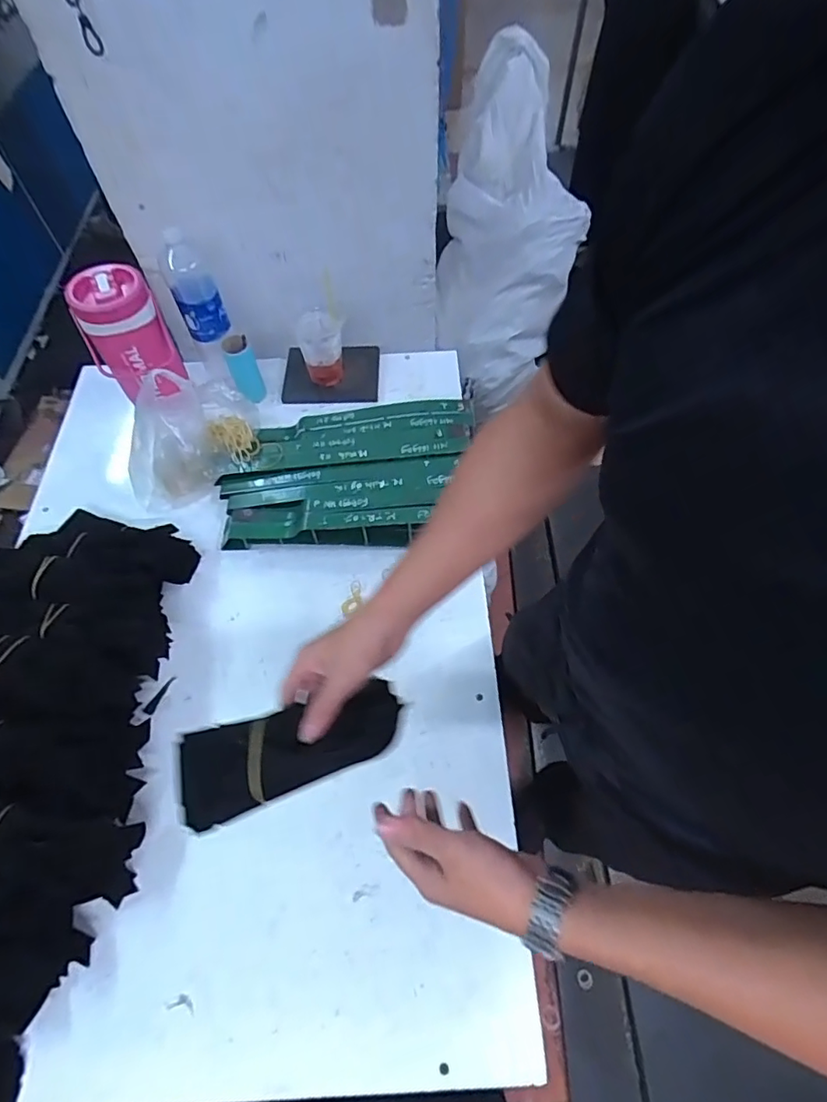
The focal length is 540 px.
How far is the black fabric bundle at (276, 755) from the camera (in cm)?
50.4
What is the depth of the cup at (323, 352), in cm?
112.2
